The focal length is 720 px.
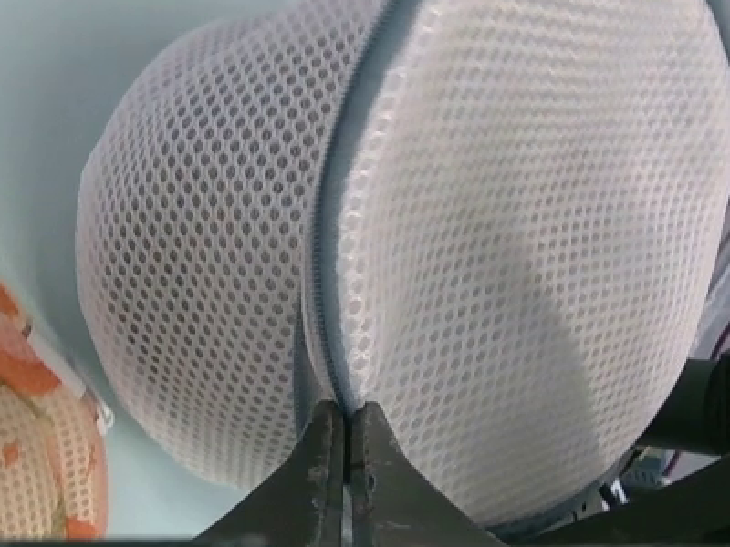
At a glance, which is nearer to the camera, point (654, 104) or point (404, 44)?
point (404, 44)

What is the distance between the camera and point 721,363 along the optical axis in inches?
16.92

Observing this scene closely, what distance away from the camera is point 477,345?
165mm

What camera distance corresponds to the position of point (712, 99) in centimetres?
19.0

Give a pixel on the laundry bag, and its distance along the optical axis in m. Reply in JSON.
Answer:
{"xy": [533, 217], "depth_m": 0.167}

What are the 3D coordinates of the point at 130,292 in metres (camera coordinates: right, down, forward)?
(-0.059, 0.005, 0.178)

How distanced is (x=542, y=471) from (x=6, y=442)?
14.1 centimetres

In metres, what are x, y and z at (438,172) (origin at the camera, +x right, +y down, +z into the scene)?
(0.015, -0.020, 0.144)

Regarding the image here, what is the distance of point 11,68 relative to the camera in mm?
213

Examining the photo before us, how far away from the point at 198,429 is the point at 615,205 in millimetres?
123

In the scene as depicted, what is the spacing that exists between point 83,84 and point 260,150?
0.338 ft

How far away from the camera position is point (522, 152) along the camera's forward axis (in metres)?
0.160

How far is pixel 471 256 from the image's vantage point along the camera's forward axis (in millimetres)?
158

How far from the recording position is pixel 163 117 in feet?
0.561

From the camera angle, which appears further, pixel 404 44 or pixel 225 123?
pixel 225 123

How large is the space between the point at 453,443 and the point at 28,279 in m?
0.137

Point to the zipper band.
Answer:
(331, 236)

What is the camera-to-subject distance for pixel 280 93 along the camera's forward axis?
159 millimetres

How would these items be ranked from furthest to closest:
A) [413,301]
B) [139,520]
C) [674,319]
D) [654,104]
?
[139,520] > [674,319] > [654,104] > [413,301]
